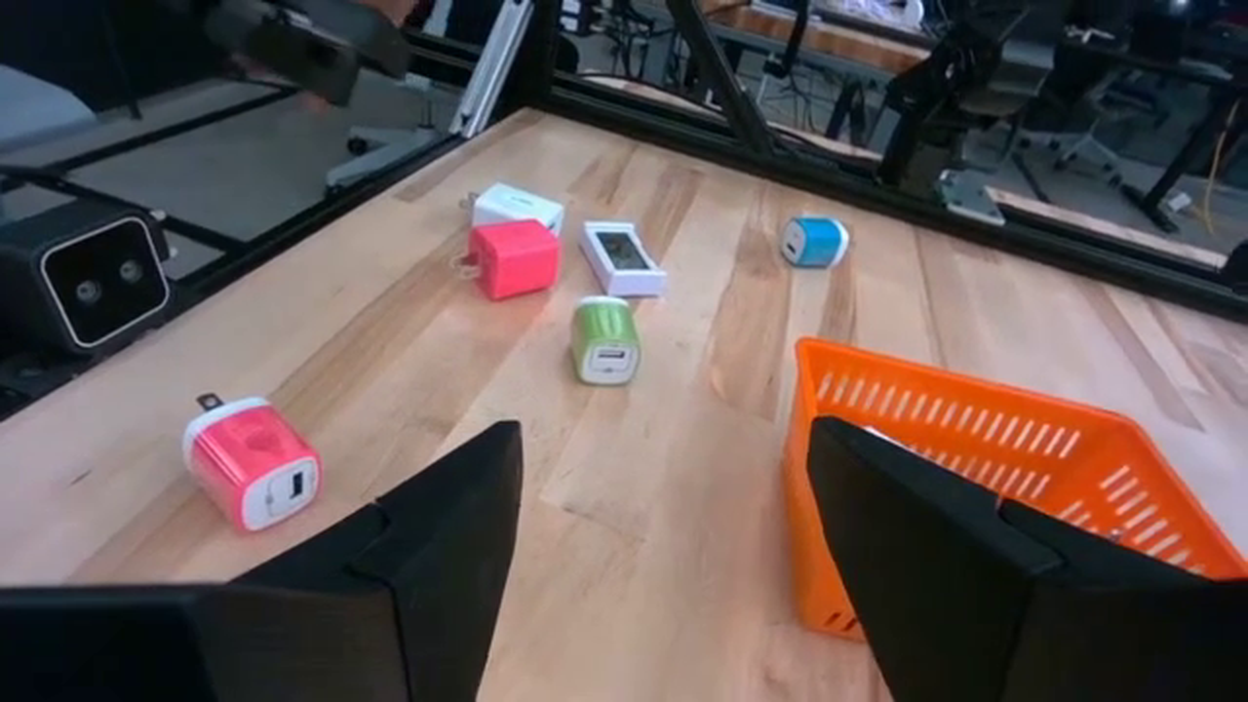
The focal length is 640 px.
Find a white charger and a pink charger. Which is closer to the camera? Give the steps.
White charger: pixel (504, 203), depth ≈ 38.5 cm
Pink charger: pixel (513, 246), depth ≈ 33.5 cm
Comparison: 33.5 < 38.5
Closer to the camera: pink charger
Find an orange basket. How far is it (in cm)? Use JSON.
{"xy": [1059, 455], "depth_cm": 28.3}
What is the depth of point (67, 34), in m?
2.019
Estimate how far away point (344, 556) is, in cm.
6.3
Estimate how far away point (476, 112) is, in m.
0.524
